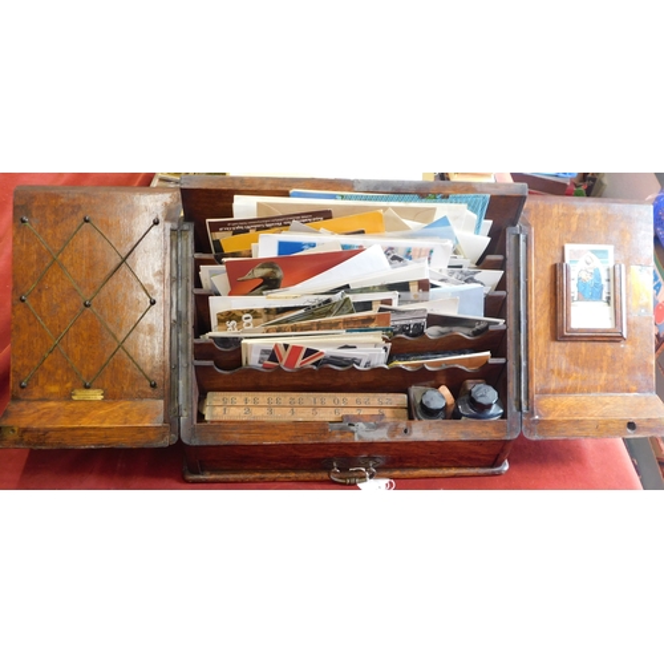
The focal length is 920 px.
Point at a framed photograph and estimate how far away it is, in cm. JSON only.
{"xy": [590, 294], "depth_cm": 109.0}
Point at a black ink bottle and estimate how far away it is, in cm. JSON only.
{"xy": [478, 404], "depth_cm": 102.3}
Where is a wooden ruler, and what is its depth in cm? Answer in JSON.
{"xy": [303, 405], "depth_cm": 104.7}
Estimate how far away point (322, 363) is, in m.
1.038
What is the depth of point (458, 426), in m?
1.025
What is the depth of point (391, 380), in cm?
105.5
